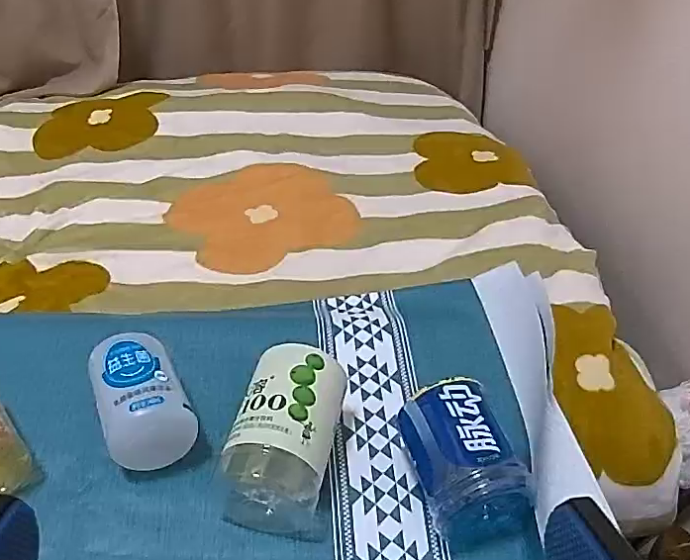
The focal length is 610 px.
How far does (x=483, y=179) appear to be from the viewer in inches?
39.99

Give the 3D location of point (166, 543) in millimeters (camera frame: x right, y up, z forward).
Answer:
(-107, -161, 336)

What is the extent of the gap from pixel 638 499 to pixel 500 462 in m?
0.355

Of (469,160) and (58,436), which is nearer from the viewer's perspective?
(58,436)

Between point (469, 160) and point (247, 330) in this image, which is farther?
point (469, 160)

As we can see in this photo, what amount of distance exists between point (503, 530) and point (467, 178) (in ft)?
2.473

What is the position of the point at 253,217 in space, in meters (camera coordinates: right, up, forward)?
(-0.138, 0.097, 0.922)

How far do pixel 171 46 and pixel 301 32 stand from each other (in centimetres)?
32.6

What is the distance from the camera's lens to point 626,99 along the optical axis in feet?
3.097

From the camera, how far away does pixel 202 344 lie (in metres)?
0.468

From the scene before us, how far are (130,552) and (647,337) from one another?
2.916 ft

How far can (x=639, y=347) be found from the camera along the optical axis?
96.0 centimetres

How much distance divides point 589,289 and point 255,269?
1.471ft

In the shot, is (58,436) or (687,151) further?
(687,151)

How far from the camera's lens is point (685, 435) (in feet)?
2.435

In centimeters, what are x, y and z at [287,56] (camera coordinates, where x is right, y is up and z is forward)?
(-13.7, 57.3, 148.3)

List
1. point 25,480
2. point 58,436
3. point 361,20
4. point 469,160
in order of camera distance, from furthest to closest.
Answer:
point 361,20 > point 469,160 > point 58,436 > point 25,480

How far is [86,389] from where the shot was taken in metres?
0.423

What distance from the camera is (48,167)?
101.8 cm

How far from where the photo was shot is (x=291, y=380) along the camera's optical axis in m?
0.368

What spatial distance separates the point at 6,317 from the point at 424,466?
1.237ft

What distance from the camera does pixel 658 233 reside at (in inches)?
35.27

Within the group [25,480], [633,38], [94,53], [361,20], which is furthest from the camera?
[361,20]
